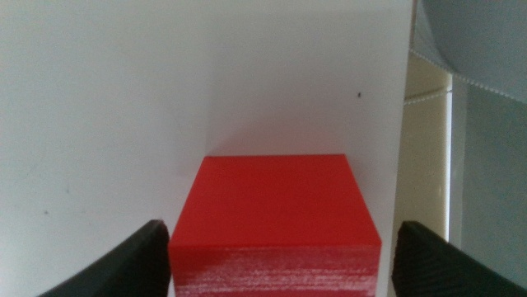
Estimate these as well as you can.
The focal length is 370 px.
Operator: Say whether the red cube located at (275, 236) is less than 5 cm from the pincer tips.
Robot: yes
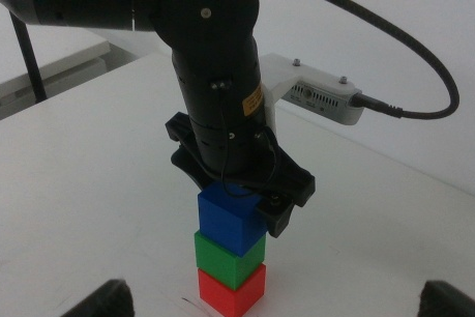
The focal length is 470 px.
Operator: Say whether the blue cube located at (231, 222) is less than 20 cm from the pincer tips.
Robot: no
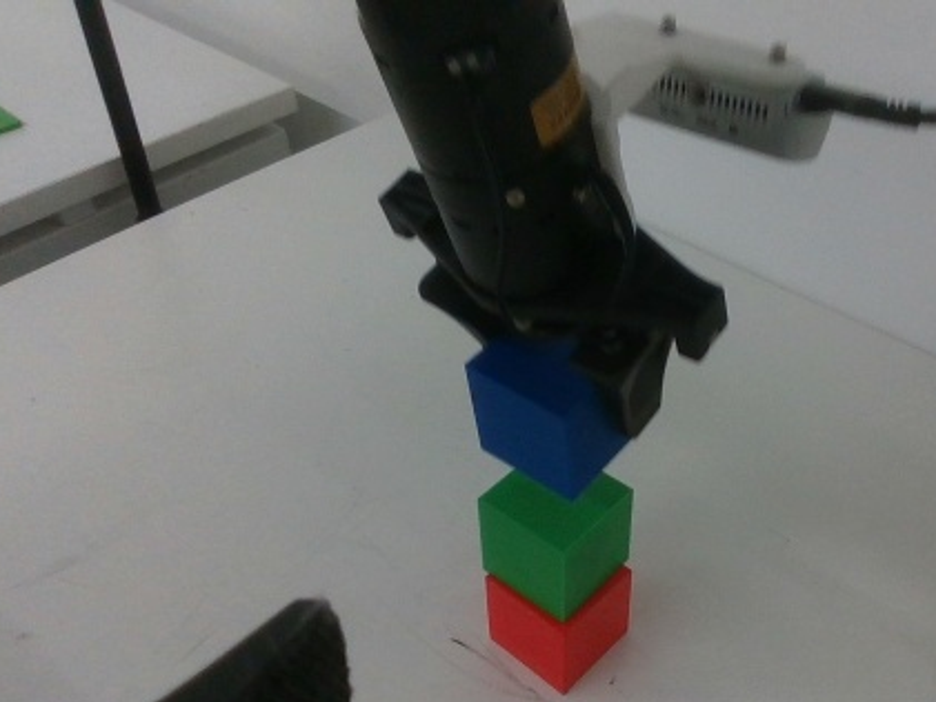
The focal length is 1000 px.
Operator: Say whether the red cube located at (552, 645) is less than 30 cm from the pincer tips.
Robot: no
